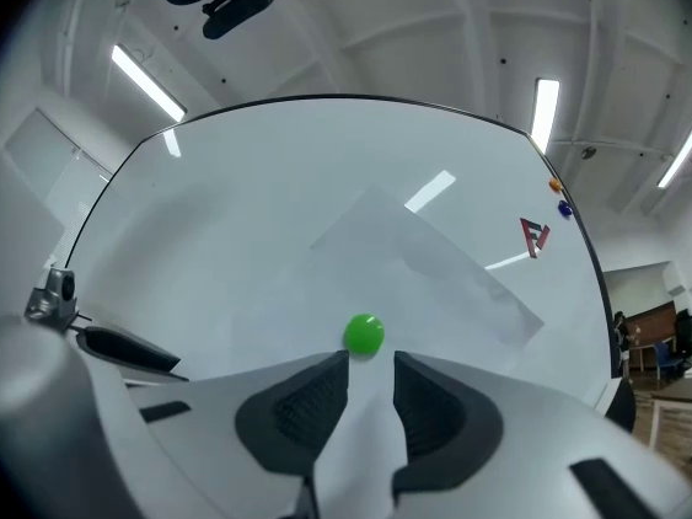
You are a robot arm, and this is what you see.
width across the green magnet @ (365, 335) (centimeters):
3.0
distance from camera to the green magnet @ (365, 335) (centimeters):
13.7
